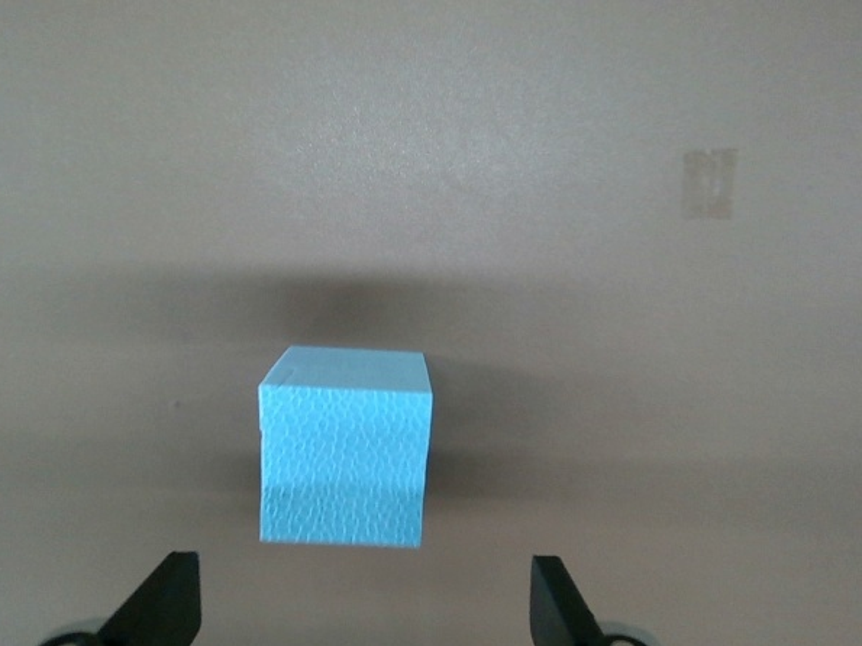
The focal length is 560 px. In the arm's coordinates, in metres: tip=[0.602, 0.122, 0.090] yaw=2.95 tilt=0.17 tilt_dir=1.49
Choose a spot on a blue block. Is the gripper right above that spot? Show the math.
Blue block: at (344, 448)
Where the gripper would land: (372, 489)
Gap right in the image ≈ -0.010 m
Gap up in the image ≈ 0.016 m
Image right, in the arm's axes = (cos(yaw), sin(yaw)) = (cos(2.95), sin(2.95)) = (-0.982, 0.190)
Image up, in the arm's axes = (-sin(yaw), cos(yaw)) = (-0.190, -0.982)
Move = gap right × image right + gap up × image up = -0.010 × (-0.982, 0.190) + 0.016 × (-0.190, -0.982) = (0.007, -0.018) m
Goal = tip + move = (0.602, 0.122) + (0.007, -0.018) = (0.609, 0.104) m
Length of the move = √(0.007² + (-0.018)²) = 0.019 m
Lined up (within 0.02 m)? 0.019 < 0.02, so yes
